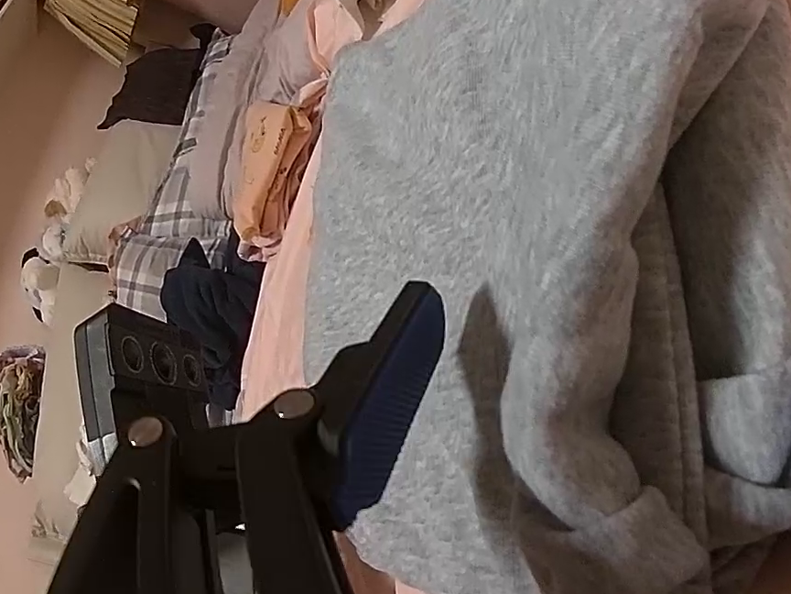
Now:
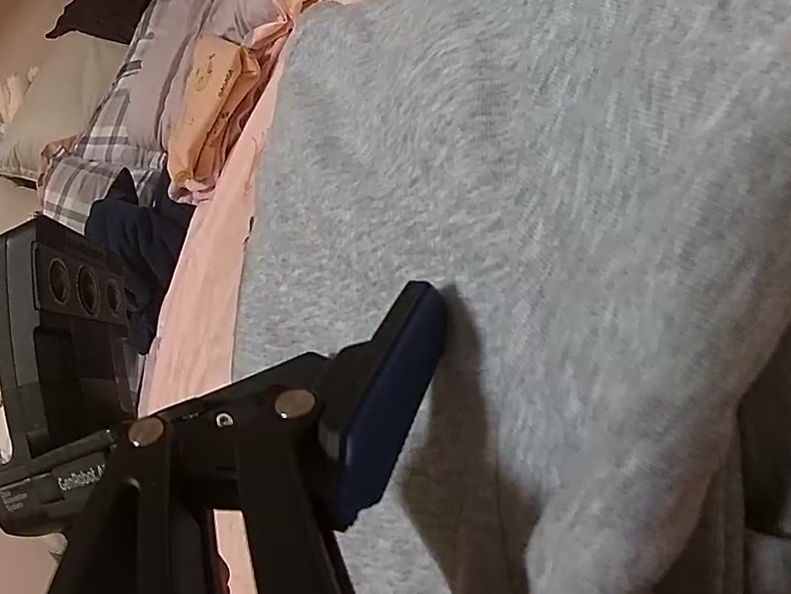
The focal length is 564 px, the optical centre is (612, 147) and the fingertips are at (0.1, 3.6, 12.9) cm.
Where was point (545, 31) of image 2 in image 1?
[505, 17]
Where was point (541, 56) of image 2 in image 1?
[504, 35]
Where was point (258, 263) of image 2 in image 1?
[319, 268]
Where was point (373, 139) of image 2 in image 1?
[401, 137]
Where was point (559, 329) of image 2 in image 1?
[526, 228]
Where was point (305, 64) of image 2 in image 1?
[343, 96]
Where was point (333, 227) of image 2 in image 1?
[372, 213]
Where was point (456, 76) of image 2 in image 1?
[450, 67]
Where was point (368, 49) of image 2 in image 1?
[391, 70]
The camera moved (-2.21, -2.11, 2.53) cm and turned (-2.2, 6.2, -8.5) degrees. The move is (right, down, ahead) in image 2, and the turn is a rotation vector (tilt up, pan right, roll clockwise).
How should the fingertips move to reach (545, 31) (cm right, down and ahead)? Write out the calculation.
In image 1: (505, 17)
Lens distortion: small
Without the rotation = (505, 17) rotated by (2.2, -6.2, 8.5) degrees = (462, -29)
Disparity in x = 462 - 545 = -83 px
Pixels from centre = 462 - 612 = -150 px
Depth = (focal length * move right - pixels from centre * move ahead) / disparity = (564 * (-2.21) - (-150) * 2.53) / (-83) = (-1246.44 - (-379.5)) / (-83) = -866.94 / (-83) = 10.4 cm
Right of the camera = (x - centre x) * depth / focal length = (545 - 612) * 10.4 / 564 = -1.2 cm
Down from the camera = (y - centre y) * depth / focal length = (31 - 147) * 10.4 / 564 = -2.1 cm
Offset = (right, down, depth) - fingertips = (-1.2, -2.1, 10.4) - (0.1, 3.6, 12.9) = (-1.3, -5.7, -2.5) cm
Between the fingers? no
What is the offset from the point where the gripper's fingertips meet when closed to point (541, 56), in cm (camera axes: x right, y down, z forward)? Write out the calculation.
In image 1: (504, 35)
Lens distortion: small
Without the rotation = (504, 35) rotated by (2.2, -6.2, 8.5) degrees = (458, -11)
Disparity in x = 458 - 541 = -83 px
Pixels from centre = 458 - 612 = -154 px
Depth = (focal length * move right - pixels from centre * move ahead) / disparity = (564 * (-2.21) - (-154) * 2.53) / (-83) = (-1246.44 - (-389.62)) / (-83) = -856.82 / (-83) = 10.3 cm
Right of the camera = (x - centre x) * depth / focal length = (541 - 612) * 10.3 / 564 = -1.3 cm
Down from the camera = (y - centre y) * depth / focal length = (56 - 147) * 10.3 / 564 = -1.7 cm
Offset = (right, down, depth) - fingertips = (-1.3, -1.7, 10.3) - (0.1, 3.6, 12.9) = (-1.4, -5.3, -2.6) cm
Between the fingers? no
